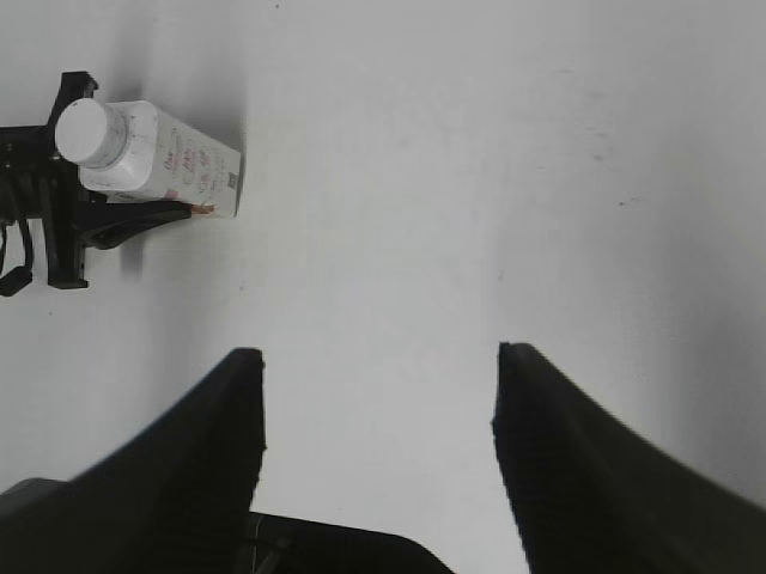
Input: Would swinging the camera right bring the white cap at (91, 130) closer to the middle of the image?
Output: no
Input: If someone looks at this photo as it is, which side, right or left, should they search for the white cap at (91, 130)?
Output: left
